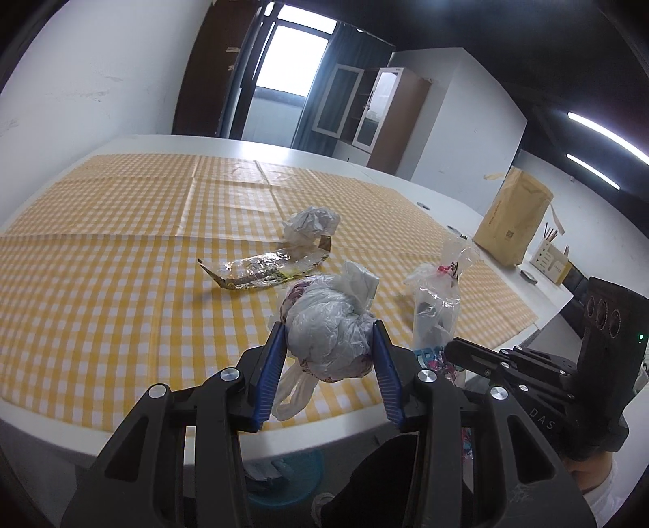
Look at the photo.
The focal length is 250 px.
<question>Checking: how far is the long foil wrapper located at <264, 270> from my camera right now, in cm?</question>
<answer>30.5 cm</answer>
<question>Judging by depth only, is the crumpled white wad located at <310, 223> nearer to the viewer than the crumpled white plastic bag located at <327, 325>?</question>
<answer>No</answer>
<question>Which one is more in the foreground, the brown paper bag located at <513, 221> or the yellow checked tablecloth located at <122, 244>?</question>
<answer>The yellow checked tablecloth</answer>
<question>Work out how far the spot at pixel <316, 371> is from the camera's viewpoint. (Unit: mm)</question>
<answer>106 mm</answer>
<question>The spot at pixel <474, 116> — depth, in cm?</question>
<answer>203.7 cm</answer>
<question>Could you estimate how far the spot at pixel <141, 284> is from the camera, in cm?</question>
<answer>21.6 cm</answer>
